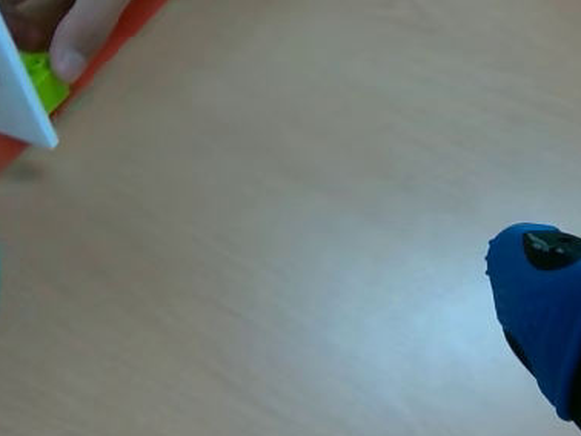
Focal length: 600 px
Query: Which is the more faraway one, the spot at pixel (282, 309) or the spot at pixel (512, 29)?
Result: The spot at pixel (512, 29).
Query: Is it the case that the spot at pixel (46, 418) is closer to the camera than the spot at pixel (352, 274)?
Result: Yes.
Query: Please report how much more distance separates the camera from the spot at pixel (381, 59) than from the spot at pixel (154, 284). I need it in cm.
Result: 7.8 cm.
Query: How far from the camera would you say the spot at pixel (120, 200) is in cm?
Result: 30.8 cm.
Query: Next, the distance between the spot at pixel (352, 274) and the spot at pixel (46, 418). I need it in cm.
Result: 15.5 cm.
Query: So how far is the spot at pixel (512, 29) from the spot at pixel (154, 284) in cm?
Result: 28.0 cm.
